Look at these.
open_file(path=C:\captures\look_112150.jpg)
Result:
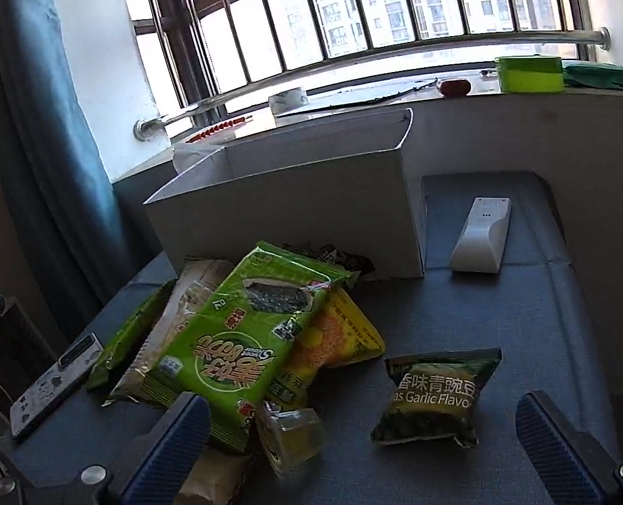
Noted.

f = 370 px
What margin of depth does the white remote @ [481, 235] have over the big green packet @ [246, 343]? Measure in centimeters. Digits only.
8.2

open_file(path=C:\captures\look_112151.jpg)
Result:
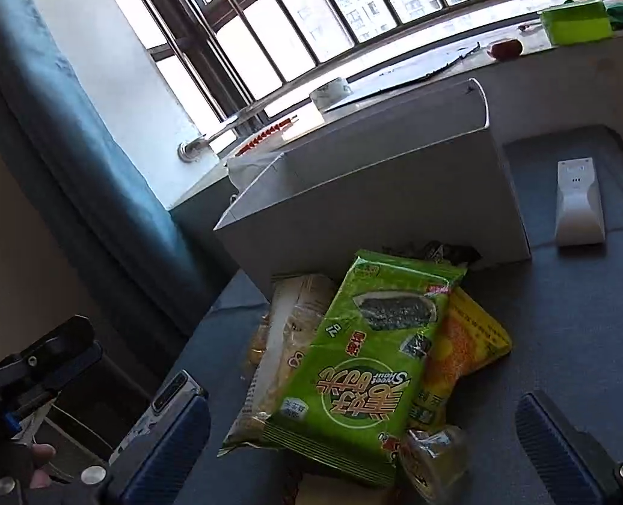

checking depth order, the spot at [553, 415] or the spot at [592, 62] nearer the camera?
spot at [553, 415]

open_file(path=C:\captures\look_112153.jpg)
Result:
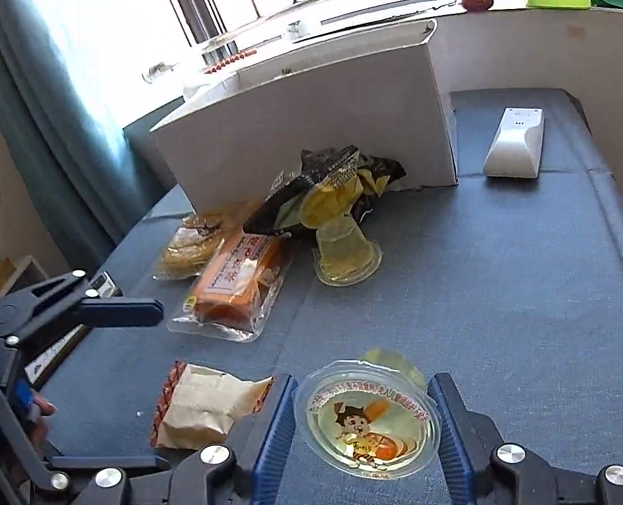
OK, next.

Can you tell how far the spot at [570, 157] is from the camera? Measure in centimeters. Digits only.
26.0

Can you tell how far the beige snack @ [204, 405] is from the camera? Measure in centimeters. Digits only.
18.1

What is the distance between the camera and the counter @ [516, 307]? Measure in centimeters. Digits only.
17.5

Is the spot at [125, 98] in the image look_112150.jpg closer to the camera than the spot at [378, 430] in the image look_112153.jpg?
No

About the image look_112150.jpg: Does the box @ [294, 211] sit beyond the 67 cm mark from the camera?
No

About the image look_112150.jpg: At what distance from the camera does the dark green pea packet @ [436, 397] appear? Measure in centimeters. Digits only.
17.2

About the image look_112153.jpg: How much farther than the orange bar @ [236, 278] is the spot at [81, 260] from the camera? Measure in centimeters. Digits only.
62.6

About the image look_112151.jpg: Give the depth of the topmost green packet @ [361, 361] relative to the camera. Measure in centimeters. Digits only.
20.2

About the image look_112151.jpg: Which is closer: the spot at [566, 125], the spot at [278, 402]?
spot at [278, 402]

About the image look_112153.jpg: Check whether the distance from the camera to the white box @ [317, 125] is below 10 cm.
No

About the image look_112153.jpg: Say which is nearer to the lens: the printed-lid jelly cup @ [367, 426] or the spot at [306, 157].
printed-lid jelly cup @ [367, 426]

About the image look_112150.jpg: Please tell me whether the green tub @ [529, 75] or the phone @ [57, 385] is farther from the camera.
green tub

